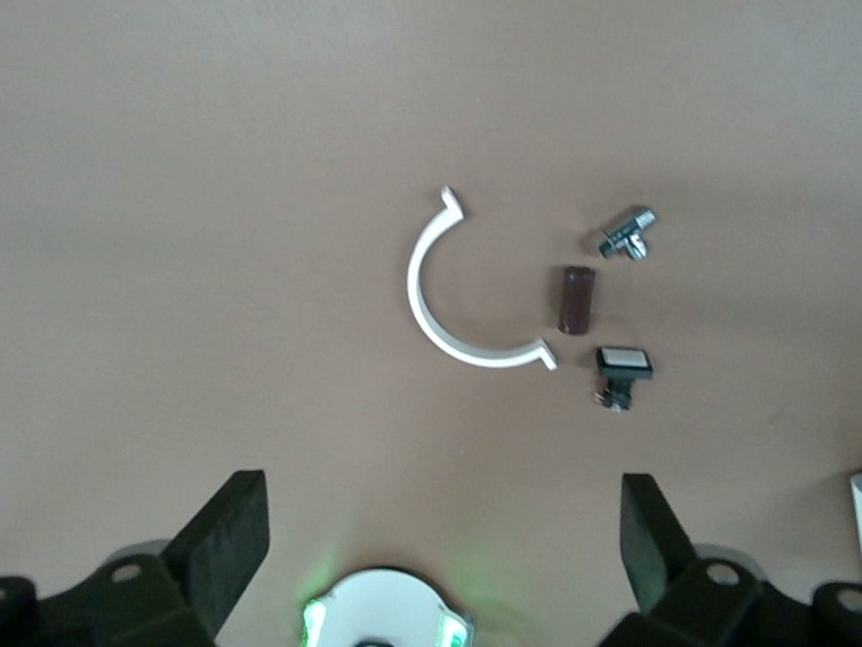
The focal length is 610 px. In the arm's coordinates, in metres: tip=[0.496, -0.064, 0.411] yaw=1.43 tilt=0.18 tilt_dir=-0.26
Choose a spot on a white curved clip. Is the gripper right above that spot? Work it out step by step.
White curved clip: pixel (536, 351)
Going straight down, the gripper lands at: (479, 226)
Error right in the picture ≈ 0.053 m
Error up in the picture ≈ -0.121 m
Picture right, in the arm's axes = (cos(yaw), sin(yaw)) = (cos(1.43), sin(1.43)) = (0.140, 0.990)
Picture up, in the arm's axes = (-sin(yaw), cos(yaw)) = (-0.990, 0.140)
Move = error right · picture right + error up · picture up = 0.053 · (0.140, 0.990) + (-0.121) · (-0.990, 0.140) = (0.127, 0.036) m
Target = tip + move = (0.496, -0.064) + (0.127, 0.036) = (0.623, -0.028) m
Length of the move = √(0.127² + 0.036²) = 0.132 m
Lined up (within 0.02 m)? 0.132 ≥ 0.02, so no
